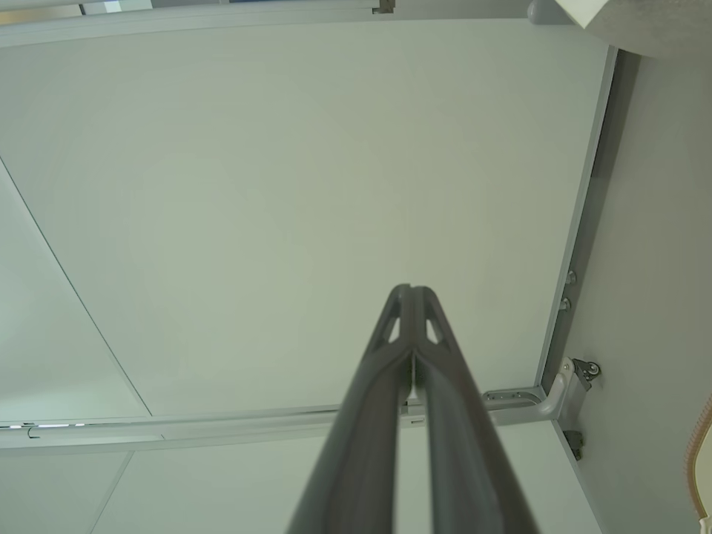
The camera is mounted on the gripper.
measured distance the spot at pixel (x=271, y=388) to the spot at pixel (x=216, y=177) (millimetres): 612
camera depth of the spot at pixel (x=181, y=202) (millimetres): 797
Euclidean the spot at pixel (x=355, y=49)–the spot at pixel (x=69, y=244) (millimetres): 745
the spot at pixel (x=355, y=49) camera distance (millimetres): 635
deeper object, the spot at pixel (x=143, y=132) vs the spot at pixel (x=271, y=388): spot at pixel (x=271, y=388)
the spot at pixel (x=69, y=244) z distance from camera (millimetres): 862
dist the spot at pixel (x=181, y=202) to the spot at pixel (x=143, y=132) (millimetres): 144
